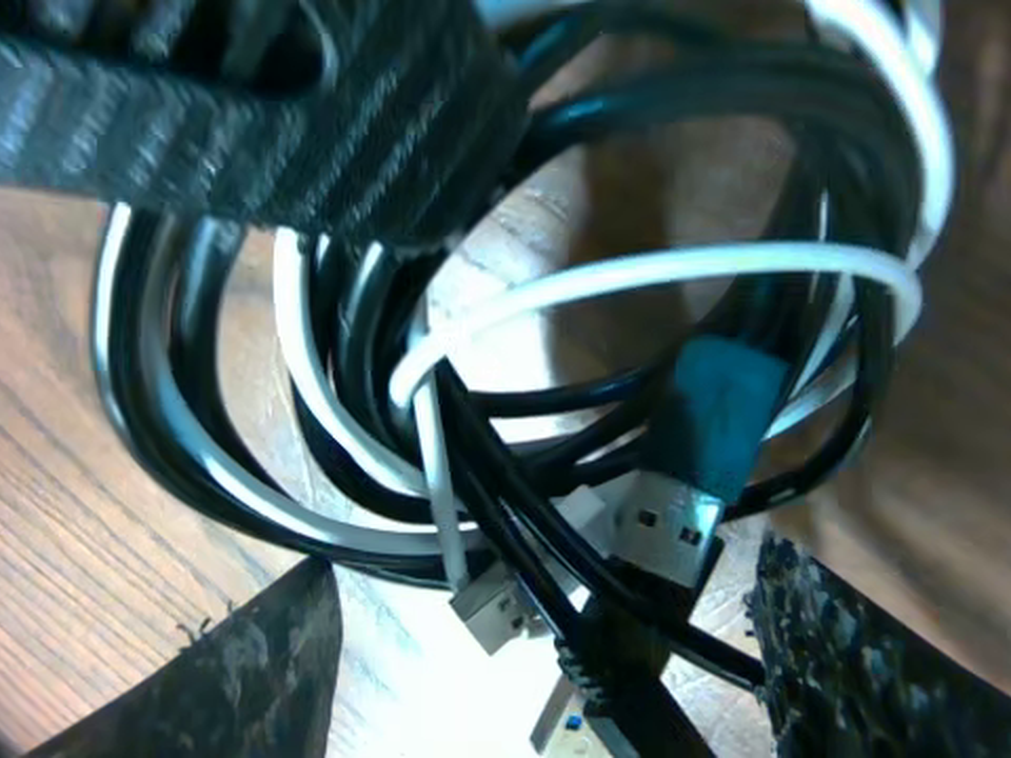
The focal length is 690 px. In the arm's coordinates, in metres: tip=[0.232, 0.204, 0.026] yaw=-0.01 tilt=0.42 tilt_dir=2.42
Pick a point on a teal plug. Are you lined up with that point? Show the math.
Teal plug: pixel (723, 401)
Where the gripper would land: (529, 623)
Offset right in the picture ≈ 0.025 m
Offset up in the picture ≈ 0.032 m
Picture right, in the arm's axes = (cos(yaw), sin(yaw)) = (cos(-0.01), sin(-0.01)) = (1.000, -0.010)
Picture up, in the arm's axes = (-sin(yaw), cos(yaw)) = (0.010, 1.000)
Move = offset right × picture right + offset up × picture up = 0.025 × (1.000, -0.010) + 0.032 × (0.010, 1.000) = (0.025, 0.032) m
Target = tip + move = (0.232, 0.204) + (0.025, 0.032) = (0.257, 0.236) m
Distance to move = √(0.025² + 0.032²) = 0.041 m
Lined up (within 0.02 m)? 0.041 ≥ 0.02, so no
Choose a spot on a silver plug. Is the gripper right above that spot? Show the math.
Silver plug: pixel (651, 525)
Where the gripper would land: (529, 623)
Offset right in the picture ≈ 0.016 m
Offset up in the picture ≈ 0.015 m
Picture right, in the arm's axes = (cos(yaw), sin(yaw)) = (cos(-0.01), sin(-0.01)) = (1.000, -0.010)
Picture up, in the arm's axes = (-sin(yaw), cos(yaw)) = (0.010, 1.000)
Move = offset right × picture right + offset up × picture up = 0.016 × (1.000, -0.010) + 0.015 × (0.010, 1.000) = (0.016, 0.015) m
Target = tip + move = (0.232, 0.204) + (0.016, 0.015) = (0.248, 0.219) m
Distance to move = √(0.016² + 0.015²) = 0.022 m
Lined up (within 0.02 m)? 0.022 ≥ 0.02, so no
